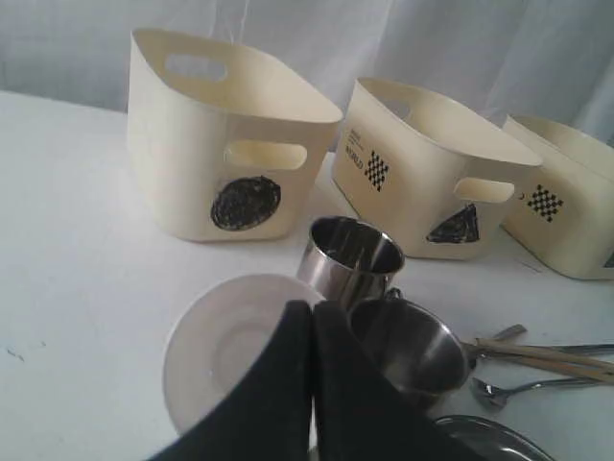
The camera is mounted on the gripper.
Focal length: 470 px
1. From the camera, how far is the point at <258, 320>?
Looking through the camera, the point at <258, 320> is about 31.4 cm away.
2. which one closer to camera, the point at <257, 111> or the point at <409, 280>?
Of the point at <257, 111> and the point at <409, 280>, nearest the camera position is the point at <409, 280>.
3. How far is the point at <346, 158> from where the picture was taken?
The distance between the lens and the point at <346, 158> is 64.2 cm.
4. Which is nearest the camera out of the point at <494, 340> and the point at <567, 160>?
From the camera's viewpoint, the closer of the point at <494, 340> and the point at <567, 160> is the point at <494, 340>.
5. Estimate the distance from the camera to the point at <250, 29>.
In camera coordinates, the point at <250, 29> has a depth of 70.8 cm.
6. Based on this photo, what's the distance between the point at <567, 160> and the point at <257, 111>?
The straight-line distance between the point at <567, 160> and the point at <257, 111> is 41.3 cm.
